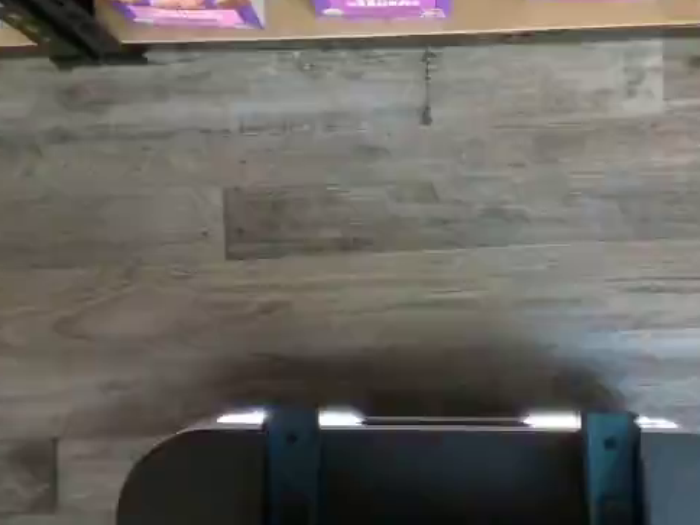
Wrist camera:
- In this photo, does the point at (686, 216) lie less than 200 centimeters from the point the shot was taken from? (Y/N)
- Y
- How far is the wood-look floor @ (375, 227) away from the point at (36, 427)?
- around 44.6 centimeters
- Tell me how far into the scene the point at (436, 26) sits, measured from the camera.
- around 93.4 centimeters
